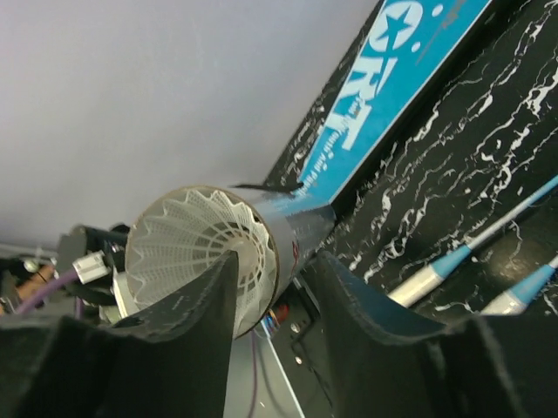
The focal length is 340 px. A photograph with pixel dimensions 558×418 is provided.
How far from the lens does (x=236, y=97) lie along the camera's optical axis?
71.4cm

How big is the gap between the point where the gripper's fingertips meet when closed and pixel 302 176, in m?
0.548

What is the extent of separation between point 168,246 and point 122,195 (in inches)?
26.01

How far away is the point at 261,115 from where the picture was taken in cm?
75.7

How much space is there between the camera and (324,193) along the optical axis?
2.028ft

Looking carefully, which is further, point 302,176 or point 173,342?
point 302,176

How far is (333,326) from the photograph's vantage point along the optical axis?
96 mm

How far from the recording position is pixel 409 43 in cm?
56.0

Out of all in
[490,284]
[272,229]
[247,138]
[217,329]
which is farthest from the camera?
[247,138]

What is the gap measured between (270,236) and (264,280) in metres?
0.018

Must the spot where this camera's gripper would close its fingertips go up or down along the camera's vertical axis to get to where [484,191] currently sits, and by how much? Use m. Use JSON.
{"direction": "up", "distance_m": 0.047}

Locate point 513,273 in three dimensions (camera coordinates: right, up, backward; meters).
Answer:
(0.260, -0.069, -0.380)

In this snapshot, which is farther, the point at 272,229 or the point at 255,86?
the point at 255,86

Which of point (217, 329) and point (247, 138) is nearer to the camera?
point (217, 329)

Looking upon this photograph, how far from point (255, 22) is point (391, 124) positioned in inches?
13.11

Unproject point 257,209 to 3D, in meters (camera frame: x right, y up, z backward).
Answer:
(-0.010, 0.001, -0.137)

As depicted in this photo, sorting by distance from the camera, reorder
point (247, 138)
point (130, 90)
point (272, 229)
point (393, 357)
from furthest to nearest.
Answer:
point (247, 138) > point (130, 90) > point (272, 229) > point (393, 357)

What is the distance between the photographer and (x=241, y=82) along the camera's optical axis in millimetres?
698

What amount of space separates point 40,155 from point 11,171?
0.061 metres

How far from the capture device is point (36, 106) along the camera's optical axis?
58.7 centimetres

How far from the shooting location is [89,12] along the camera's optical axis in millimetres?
540

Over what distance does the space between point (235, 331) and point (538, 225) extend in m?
0.386

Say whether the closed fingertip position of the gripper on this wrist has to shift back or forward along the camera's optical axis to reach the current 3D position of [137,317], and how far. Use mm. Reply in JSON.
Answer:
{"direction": "back", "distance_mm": 73}

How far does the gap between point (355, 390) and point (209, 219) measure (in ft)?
0.356

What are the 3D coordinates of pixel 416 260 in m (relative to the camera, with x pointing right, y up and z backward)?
(0.186, -0.067, -0.473)

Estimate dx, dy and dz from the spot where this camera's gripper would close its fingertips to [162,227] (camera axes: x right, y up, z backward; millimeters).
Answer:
(-51, 13, -2)

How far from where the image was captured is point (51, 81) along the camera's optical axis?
574mm
